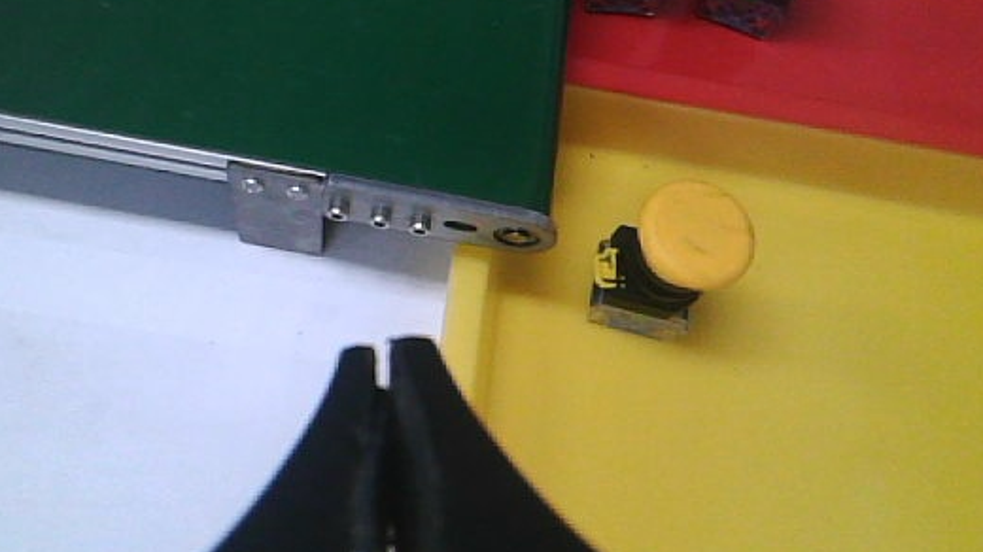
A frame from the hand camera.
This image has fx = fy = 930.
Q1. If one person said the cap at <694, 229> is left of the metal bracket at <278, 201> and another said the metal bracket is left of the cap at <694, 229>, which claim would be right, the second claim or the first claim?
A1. the second claim

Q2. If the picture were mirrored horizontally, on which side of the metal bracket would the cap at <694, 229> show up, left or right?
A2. left

